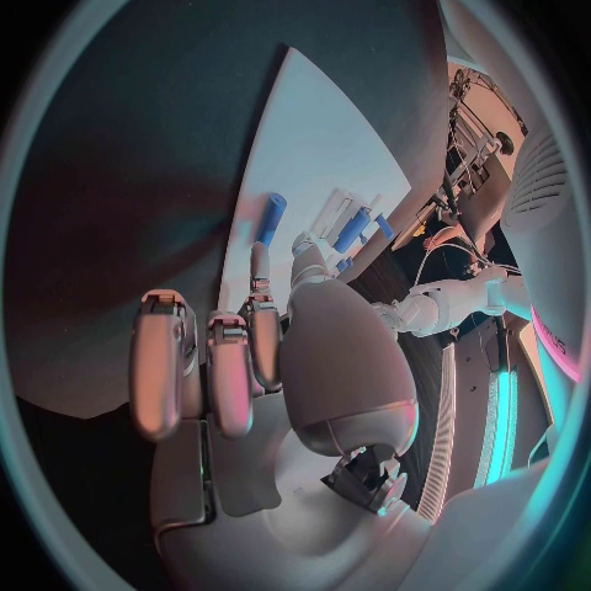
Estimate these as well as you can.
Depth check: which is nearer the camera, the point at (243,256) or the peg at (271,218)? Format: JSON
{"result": "peg at (271,218)"}

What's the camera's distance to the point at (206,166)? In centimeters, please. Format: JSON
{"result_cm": 8.0}

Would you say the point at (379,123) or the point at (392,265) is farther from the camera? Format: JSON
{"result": "point at (392,265)"}

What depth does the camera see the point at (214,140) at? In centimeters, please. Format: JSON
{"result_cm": 7.1}

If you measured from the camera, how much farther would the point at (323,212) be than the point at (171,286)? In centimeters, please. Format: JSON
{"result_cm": 5.9}

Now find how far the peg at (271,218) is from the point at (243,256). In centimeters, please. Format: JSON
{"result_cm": 5.4}

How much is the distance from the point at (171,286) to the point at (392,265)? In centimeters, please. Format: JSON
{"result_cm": 251.9}

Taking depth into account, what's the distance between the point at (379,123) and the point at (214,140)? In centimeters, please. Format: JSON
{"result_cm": 15.2}

